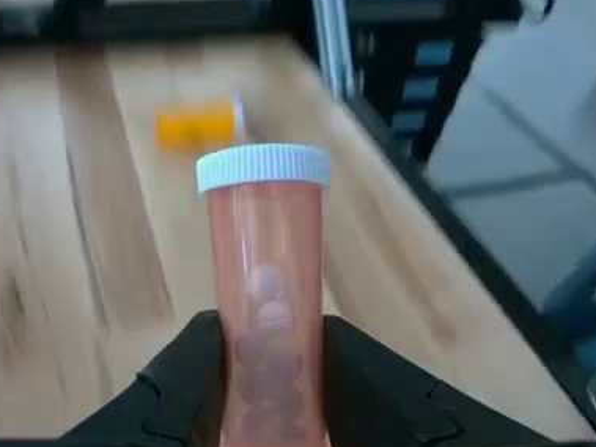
Prompt: Checking: how far is the spot at pixel [189, 229] from my camera right now in millimetres? A rough figure will do. Tell me briefly.
Response: About 309 mm from the camera.

Prompt: In three-dimensional space, how far apart are the spot at pixel [360, 210] and the spot at pixel [401, 44] in millimetres? A rough figure will do. Tell me briefly.
Response: Estimated: 294 mm.

Prompt: Give me the direct distance from the spot at pixel [189, 229] to the spot at pixel [439, 398]. [millimetres] A rough figure will do. Tell me briefly.
Response: ~254 mm

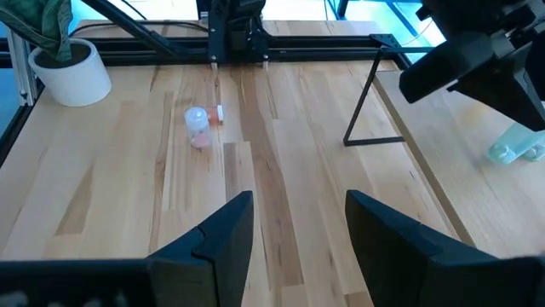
Prompt: Checking: how far is the spot at pixel [498, 47] from my camera right now in millimetres? A rough figure will do. Tell me briefly.
Response: About 218 mm from the camera.

Prompt: In three-dimensional space, how far apart are the spot at pixel [169, 125] and the spot at pixel [63, 180] in millimetres? A rough figure will do. Tell me briefly.
Response: Estimated: 168 mm.

Prompt: Give me the direct distance from the spot at pixel [474, 151] to the spot at pixel [524, 125]. [millimetres] A rough figure will do. Tell me briefly.
Response: ~50 mm

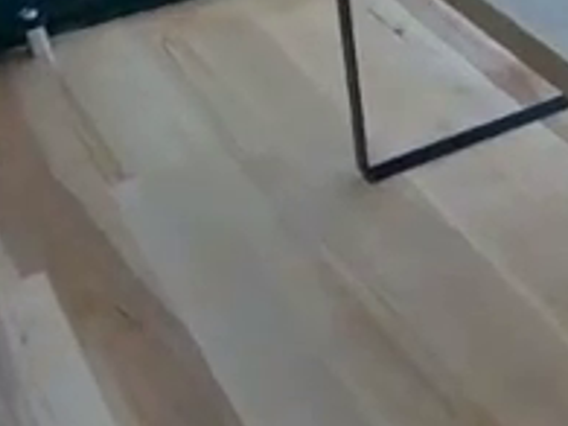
Prompt: Checking: how far is the spot at pixel [484, 424] from my camera right now in millimetres? A rough figure will do. Tell me briefly.
Response: About 363 mm from the camera.

Prompt: In three-dimensional space, how far apart are the spot at pixel [385, 398] and the spot at pixel [112, 208] in millimetres? A rough figure will do. Tell me briefly.
Response: Estimated: 194 mm.

Prompt: Give me the direct distance from the spot at pixel [321, 246] to the spot at pixel [403, 304]. [millimetres] A rough figure will do. Tell me briefly.
Response: ~57 mm

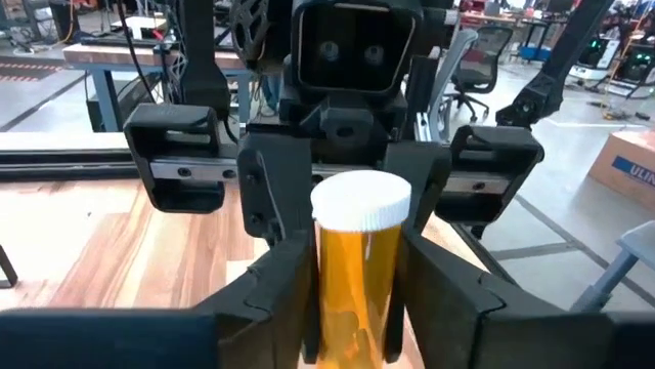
Prompt: Checking: how far is the spot at pixel [426, 64] from my camera right now in millimetres? A rough figure will do. Tell me briefly.
Response: About 524 mm from the camera.

Prompt: In three-dimensional space, how far apart are the spot at pixel [520, 95] and the spot at pixel [366, 62] in millimetres? A rough figure will do. Tell me briefly.
Response: Estimated: 589 mm.

Prompt: Give me the direct distance from the spot at pixel [298, 124] to the spot at pixel [538, 230]. [millimetres] A rough figure will do. Tell me briefly.
Response: ~2161 mm

